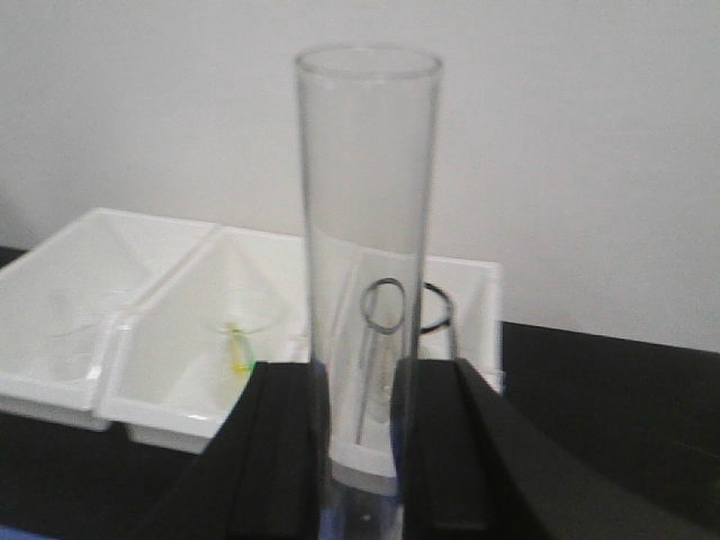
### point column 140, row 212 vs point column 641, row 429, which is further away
Point column 140, row 212 is the more distant one.

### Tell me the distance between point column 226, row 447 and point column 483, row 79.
20.7in or so.

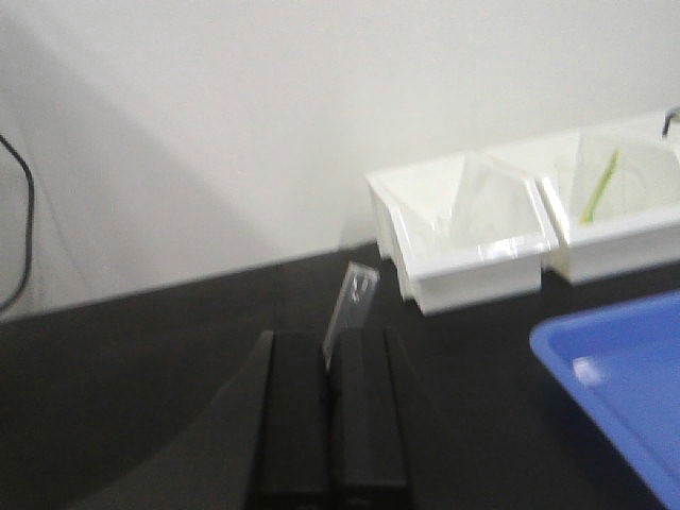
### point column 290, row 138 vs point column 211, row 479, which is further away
Point column 290, row 138 is the more distant one.

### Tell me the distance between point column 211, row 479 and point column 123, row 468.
16.4in or so.

